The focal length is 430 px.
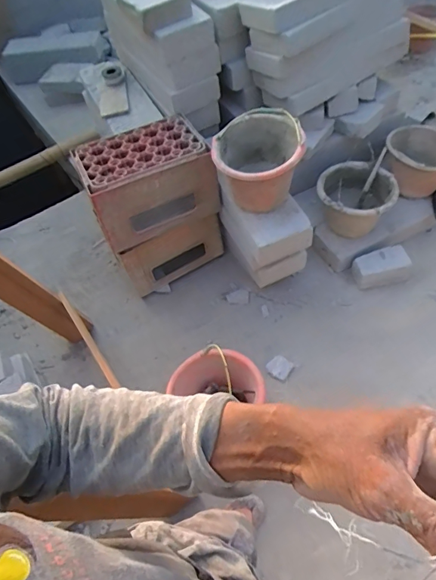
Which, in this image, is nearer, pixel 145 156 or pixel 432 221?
pixel 145 156

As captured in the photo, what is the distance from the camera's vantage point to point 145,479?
336mm

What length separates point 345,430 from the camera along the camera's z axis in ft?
0.846

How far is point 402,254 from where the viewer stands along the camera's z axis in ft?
5.691

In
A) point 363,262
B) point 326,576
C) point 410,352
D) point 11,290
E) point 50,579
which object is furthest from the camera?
point 363,262

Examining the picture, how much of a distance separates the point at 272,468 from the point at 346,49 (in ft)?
5.643

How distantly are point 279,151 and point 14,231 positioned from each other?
1.449m

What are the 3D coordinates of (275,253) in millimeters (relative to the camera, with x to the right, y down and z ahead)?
(201, -127, 1501)

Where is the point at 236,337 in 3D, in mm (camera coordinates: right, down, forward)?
(76, 191, 1752)

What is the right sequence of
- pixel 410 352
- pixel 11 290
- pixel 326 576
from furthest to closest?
pixel 410 352 > pixel 11 290 > pixel 326 576

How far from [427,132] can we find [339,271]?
742 mm

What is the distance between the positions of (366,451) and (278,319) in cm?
148.6

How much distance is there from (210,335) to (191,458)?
1471 mm

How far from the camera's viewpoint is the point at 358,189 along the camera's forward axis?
1.727m

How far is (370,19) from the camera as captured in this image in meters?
1.581

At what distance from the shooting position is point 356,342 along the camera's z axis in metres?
1.635

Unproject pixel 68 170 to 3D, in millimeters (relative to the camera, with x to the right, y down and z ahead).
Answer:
(-860, -691, 2491)

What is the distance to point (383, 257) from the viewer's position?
171.6 cm

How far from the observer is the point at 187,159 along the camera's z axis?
4.693 feet

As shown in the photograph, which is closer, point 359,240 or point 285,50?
point 285,50

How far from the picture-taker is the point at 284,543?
132.7 centimetres

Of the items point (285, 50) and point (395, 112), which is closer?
point (285, 50)

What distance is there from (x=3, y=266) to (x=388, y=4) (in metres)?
1.672
